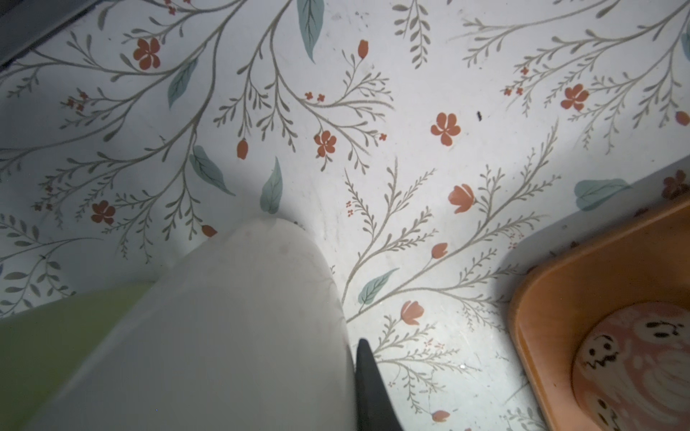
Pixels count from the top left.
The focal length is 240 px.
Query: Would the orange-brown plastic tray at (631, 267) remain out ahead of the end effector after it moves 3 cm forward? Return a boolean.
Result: true
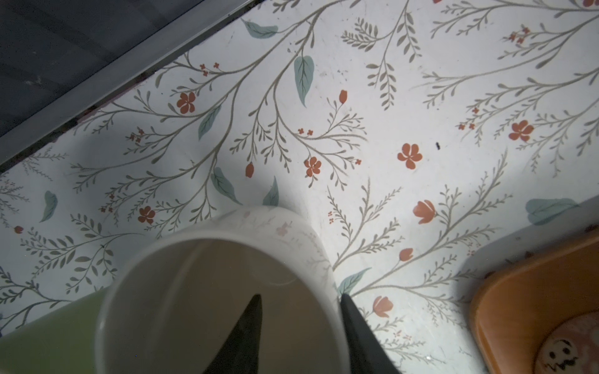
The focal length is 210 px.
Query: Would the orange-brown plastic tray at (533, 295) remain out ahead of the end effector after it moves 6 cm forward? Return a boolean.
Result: false
